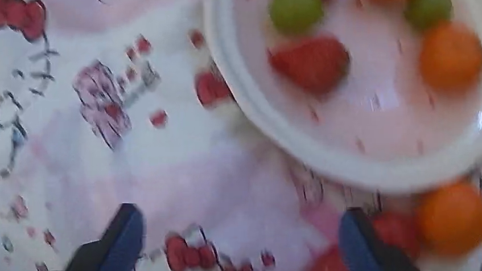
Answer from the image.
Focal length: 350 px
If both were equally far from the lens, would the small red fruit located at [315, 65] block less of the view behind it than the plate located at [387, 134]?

yes

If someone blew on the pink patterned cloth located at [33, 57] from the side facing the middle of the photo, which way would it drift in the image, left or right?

left

